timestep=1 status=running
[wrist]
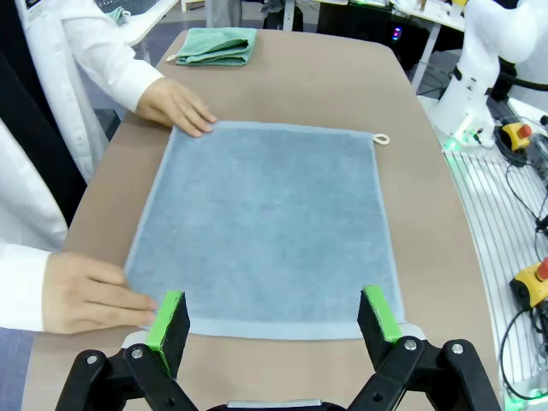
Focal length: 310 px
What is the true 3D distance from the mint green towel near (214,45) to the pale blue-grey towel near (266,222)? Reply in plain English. ~49.5 cm
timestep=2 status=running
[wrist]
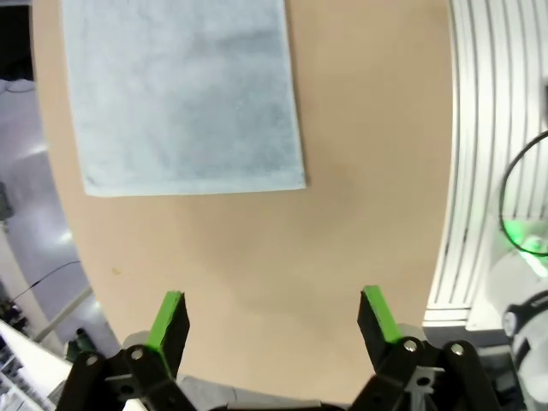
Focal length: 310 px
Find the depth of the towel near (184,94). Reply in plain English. 33.1 cm or so.
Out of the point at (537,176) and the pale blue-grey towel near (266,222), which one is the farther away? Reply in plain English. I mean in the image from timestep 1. I think the point at (537,176).
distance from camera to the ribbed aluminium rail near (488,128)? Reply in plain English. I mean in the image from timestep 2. Roughly 36.9 cm from the viewpoint.
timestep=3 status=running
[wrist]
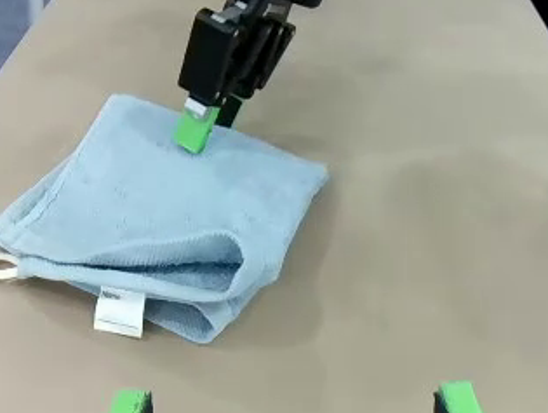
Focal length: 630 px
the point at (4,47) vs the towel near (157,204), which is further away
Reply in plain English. the point at (4,47)
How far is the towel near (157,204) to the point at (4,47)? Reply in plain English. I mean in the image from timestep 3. ~199.1 cm
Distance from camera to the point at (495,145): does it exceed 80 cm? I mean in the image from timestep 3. No.
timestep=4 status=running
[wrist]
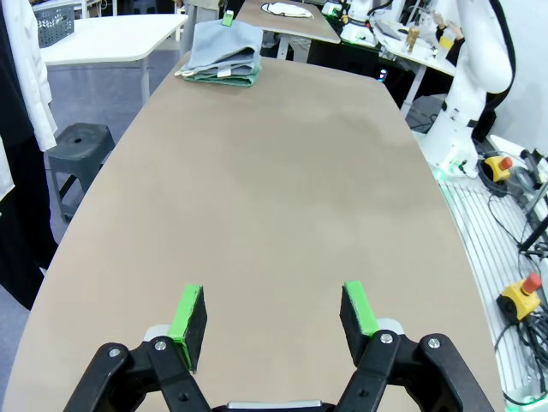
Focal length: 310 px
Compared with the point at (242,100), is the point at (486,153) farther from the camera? Yes.
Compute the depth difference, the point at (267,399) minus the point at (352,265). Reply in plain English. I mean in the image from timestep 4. Roughly -12.7 cm.
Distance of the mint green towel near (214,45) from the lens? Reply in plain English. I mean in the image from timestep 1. I'd estimate 65.5 cm.
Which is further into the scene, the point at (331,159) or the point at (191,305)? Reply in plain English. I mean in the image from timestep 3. That's the point at (331,159).
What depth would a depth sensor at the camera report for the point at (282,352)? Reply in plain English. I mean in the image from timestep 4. About 30.4 cm from the camera.
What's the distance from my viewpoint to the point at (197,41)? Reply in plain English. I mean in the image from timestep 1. That's 66.8 cm.
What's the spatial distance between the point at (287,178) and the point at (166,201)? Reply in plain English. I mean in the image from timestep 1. roughly 17.7 cm
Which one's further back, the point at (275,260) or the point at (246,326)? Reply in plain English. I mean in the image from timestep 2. The point at (246,326) sits farther back.
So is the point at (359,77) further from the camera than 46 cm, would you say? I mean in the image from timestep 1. Yes.
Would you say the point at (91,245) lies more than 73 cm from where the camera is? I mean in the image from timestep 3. No.
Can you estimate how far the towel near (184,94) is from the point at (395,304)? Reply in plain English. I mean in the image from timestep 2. approx 36.6 cm
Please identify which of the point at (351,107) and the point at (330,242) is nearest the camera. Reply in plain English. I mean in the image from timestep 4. That's the point at (330,242).
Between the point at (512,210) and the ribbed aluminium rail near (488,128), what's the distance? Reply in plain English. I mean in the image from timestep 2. Roughly 14.4 cm.
